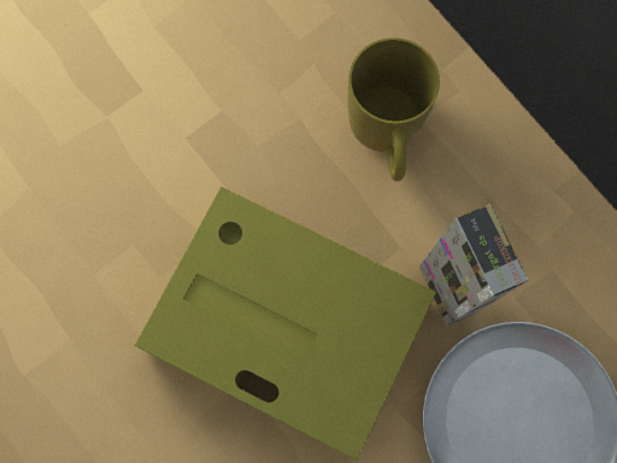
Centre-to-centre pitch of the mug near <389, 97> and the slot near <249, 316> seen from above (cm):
22.0 cm
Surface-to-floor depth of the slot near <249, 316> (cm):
0.3 cm
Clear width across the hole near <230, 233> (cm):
1.9 cm
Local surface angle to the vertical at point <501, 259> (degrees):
90 deg
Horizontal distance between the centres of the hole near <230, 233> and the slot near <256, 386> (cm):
12.5 cm
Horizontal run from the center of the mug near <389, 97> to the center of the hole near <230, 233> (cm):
17.8 cm
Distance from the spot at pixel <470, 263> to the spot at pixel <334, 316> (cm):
14.6 cm
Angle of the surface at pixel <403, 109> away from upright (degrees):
90 deg
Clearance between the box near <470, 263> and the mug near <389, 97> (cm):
6.8 cm
